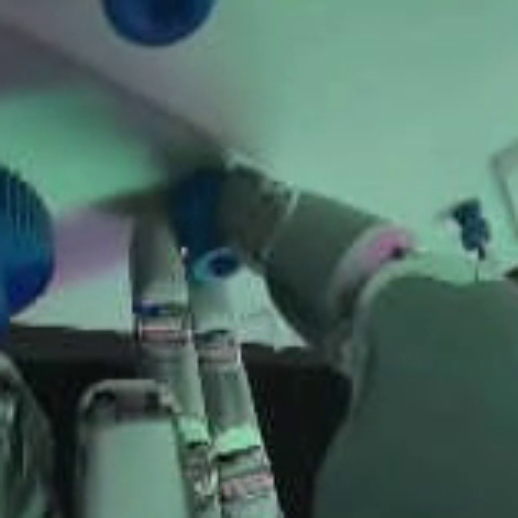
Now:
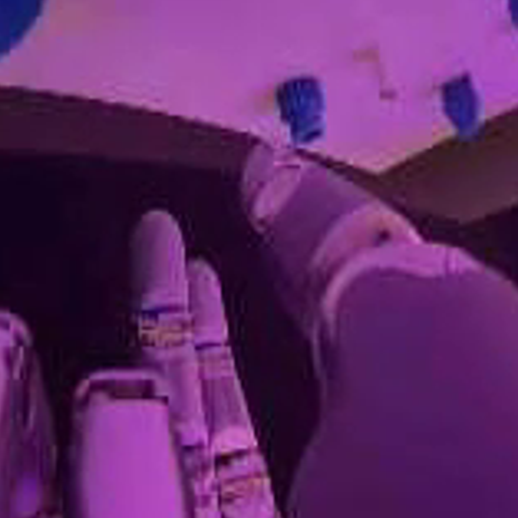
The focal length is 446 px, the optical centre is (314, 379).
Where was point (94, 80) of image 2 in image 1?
[80, 318]
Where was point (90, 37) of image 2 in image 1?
[78, 291]
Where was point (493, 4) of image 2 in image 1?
[445, 230]
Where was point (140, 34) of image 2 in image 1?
[123, 287]
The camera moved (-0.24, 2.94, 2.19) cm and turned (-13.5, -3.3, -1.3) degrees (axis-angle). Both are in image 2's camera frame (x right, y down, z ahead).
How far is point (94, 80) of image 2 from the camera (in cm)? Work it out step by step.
Same point in image 1: (80, 318)
Lens distortion: too large to triangulate
Estimated depth ≈ 14.4 cm
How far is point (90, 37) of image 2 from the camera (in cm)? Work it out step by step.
Same point in image 1: (78, 291)
Lens distortion: too large to triangulate
Estimated depth ≈ 12.2 cm
